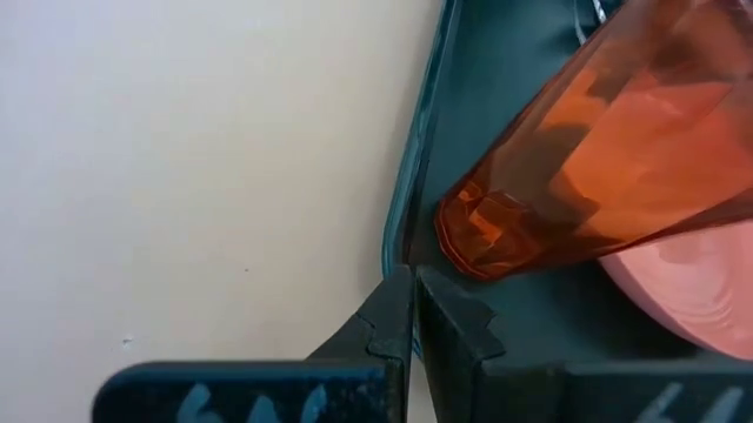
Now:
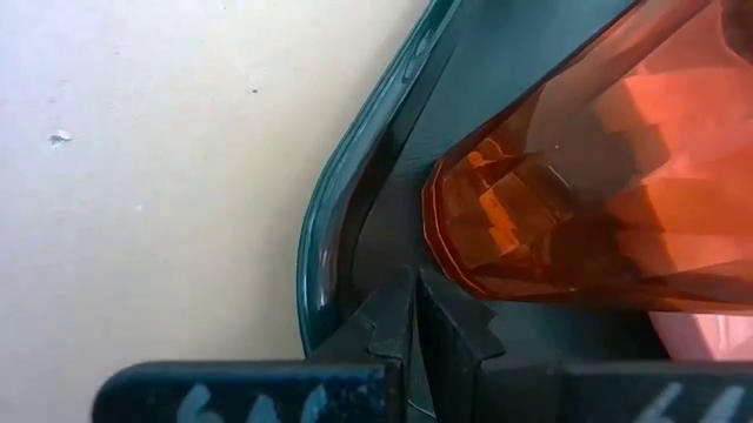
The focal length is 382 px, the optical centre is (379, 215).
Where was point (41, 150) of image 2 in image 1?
[117, 350]
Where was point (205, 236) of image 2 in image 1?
hidden
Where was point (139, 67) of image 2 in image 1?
[170, 276]
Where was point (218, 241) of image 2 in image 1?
hidden
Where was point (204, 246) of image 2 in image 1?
hidden
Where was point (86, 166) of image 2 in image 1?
[144, 353]
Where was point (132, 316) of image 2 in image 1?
out of view
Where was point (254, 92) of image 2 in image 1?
[247, 272]
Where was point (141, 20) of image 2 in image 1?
[168, 243]
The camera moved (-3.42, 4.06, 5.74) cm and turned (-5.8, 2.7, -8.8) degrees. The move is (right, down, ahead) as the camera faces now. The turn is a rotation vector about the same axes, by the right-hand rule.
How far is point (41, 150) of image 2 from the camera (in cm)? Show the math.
Same point in image 1: (117, 350)
Lens distortion: small
With the camera's turn undone = (117, 350) rotated by (5.8, -2.7, 8.8) degrees = (82, 269)
Disparity in y = 269 - 150 = 119 px
Pixels from centre = 269 - 215 = 54 px
Depth = (focal length × move down - pixels from centre × move ahead) / disparity = (382 × 4.06 - 54 × 5.74) / 119 = (1550.92 - 309.96) / 119 = 1240.96 / 119 = 10.4 cm
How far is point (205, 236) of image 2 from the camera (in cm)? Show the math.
Same point in image 1: hidden, so can't triangulate
Estimated depth ≈ 11.4 cm
